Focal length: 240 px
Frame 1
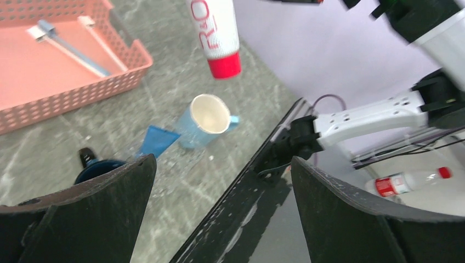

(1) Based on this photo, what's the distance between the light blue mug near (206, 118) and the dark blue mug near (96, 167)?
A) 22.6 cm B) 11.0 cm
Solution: A)
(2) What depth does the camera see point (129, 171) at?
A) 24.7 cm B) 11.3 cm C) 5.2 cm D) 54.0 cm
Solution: B)
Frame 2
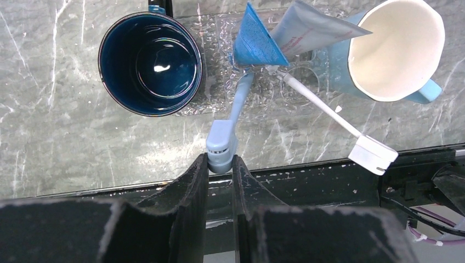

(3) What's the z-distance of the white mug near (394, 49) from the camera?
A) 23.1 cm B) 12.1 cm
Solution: A)
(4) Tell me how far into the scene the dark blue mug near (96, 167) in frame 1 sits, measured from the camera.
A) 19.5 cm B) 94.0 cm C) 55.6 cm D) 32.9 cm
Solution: D)
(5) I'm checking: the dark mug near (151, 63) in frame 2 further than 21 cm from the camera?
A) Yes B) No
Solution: A)
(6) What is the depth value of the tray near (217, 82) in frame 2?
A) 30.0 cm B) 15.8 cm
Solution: A)
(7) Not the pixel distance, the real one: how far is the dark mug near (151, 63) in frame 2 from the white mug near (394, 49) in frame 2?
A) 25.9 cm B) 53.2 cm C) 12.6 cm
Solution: A)
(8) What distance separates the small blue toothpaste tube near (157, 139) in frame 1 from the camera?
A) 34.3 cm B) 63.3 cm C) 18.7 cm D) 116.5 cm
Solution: A)
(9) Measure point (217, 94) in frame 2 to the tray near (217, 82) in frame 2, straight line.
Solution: 1.6 cm
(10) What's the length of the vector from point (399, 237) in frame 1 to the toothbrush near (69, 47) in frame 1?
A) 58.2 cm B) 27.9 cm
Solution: A)
